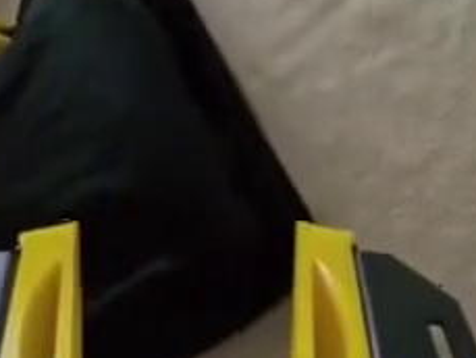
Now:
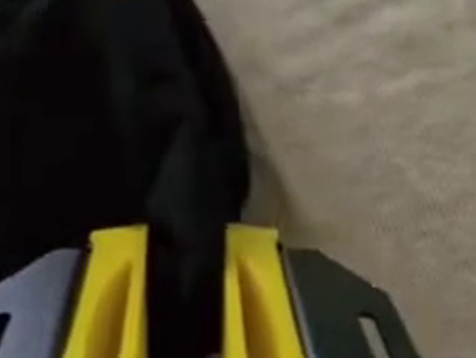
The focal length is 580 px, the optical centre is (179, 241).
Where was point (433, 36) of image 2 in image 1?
[402, 10]
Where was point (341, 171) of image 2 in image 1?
[327, 152]
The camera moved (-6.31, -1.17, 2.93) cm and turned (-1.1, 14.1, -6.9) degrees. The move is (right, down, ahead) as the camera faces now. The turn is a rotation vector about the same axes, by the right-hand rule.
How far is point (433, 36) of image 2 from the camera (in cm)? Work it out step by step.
In image 1: (402, 10)
Lens distortion: too large to triangulate
Depth ≈ 24.9 cm
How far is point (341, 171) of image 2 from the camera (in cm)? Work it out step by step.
In image 1: (327, 152)
Lens distortion: small
Without the rotation = (327, 152) rotated by (1.1, -14.1, 6.9) degrees = (192, 153)
Shift in x = 192 - 341 = -149 px
Pixels from centre = 192 - 179 = 13 px
Depth = (focal length · move right - pixels from centre · move ahead) / shift = (580 · (-6.31) - 13 · 2.93) / (-149) = (-3659.8 - 38.09) / (-149) = -3697.89 / (-149) = 24.8 cm
